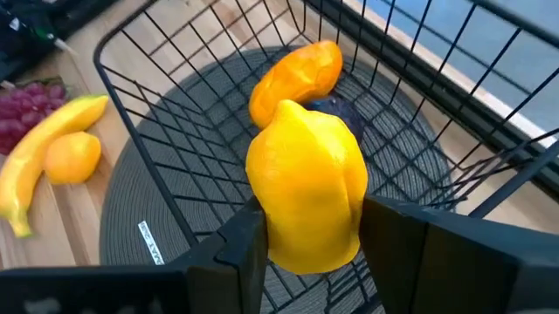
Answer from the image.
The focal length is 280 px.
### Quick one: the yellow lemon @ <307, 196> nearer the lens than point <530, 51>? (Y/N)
Y

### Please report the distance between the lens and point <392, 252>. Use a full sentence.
From the viewpoint of this photo, point <392, 252> is 0.073 m away.

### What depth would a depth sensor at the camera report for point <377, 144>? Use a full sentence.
Point <377, 144> lies at roughly 0.280 m from the camera.

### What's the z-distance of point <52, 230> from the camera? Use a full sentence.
The range from the camera to point <52, 230> is 0.340 m.

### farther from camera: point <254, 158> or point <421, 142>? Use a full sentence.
Out of point <254, 158> and point <421, 142>, the one further from the camera is point <421, 142>.

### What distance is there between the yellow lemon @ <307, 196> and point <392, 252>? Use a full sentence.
The straight-line distance between the yellow lemon @ <307, 196> and point <392, 252> is 0.030 m.

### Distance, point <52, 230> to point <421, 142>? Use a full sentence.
A straight line from point <52, 230> to point <421, 142> would be 0.432 m long.

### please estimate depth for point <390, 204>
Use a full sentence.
Point <390, 204> is at a depth of 0.083 m.

